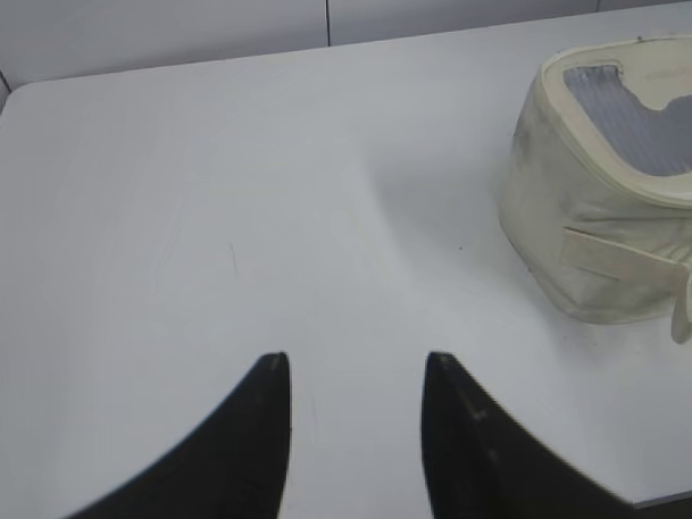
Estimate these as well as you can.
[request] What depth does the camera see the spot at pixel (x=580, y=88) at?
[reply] 37.1 cm.
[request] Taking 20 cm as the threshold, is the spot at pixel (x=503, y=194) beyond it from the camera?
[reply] Yes.
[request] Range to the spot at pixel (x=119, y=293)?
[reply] 46.1 cm.
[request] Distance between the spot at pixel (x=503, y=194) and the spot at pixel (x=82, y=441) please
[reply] 36.9 cm.
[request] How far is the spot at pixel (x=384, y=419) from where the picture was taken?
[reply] 38.1 cm.
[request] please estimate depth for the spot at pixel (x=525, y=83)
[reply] 62.0 cm.
